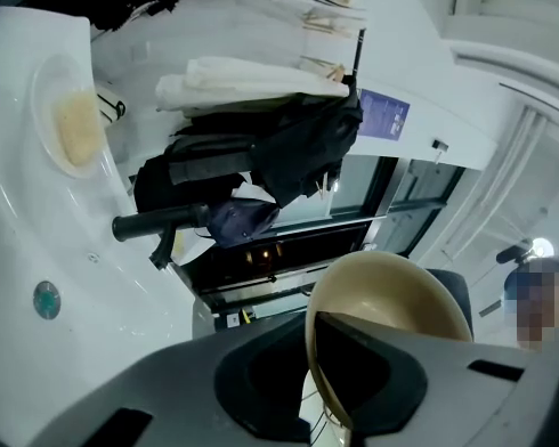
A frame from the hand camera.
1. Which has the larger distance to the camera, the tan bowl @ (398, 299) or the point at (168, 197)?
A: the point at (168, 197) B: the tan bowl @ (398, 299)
A
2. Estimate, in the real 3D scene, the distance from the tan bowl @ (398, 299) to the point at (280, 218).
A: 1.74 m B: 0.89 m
A
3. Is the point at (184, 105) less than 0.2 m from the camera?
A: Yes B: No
B
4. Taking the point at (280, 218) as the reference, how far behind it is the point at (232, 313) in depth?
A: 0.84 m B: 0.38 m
A
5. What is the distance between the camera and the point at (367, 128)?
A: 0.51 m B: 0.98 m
B
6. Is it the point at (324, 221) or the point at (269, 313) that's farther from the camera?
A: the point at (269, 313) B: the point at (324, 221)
A
